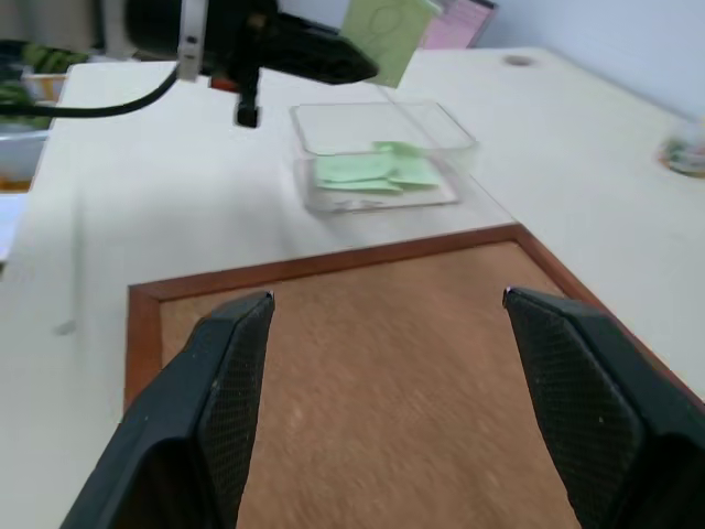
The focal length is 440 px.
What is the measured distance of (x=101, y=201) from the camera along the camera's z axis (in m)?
0.349

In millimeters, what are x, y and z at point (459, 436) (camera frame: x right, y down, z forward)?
(54, 84, 210)

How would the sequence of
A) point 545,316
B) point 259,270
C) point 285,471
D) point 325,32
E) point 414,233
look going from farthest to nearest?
1. point 414,233
2. point 259,270
3. point 325,32
4. point 285,471
5. point 545,316

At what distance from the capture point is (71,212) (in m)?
0.336

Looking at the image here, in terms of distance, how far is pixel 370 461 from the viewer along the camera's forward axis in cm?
19.9

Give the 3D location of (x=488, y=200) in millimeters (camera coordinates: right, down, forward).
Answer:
(129, -60, 400)

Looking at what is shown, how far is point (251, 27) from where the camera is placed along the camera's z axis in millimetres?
219

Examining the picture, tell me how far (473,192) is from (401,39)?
7.51 inches

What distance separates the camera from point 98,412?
0.214 metres

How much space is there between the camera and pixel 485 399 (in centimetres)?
22.7

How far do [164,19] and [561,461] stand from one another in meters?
0.239

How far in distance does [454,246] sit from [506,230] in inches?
2.05

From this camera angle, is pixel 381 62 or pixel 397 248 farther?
pixel 397 248

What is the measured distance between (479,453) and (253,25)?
239 mm

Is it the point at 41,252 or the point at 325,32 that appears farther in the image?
the point at 41,252

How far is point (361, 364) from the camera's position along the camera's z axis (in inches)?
9.34

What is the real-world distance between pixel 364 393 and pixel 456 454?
0.053 metres

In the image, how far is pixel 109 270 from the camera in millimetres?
289

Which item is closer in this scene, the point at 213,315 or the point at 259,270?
the point at 213,315

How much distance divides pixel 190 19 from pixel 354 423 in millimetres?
213

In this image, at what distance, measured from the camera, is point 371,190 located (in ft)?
1.275

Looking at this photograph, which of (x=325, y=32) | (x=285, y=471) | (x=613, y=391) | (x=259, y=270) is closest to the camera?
(x=613, y=391)

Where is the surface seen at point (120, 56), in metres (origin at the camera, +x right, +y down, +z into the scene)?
(-0.116, -0.106, 0.218)
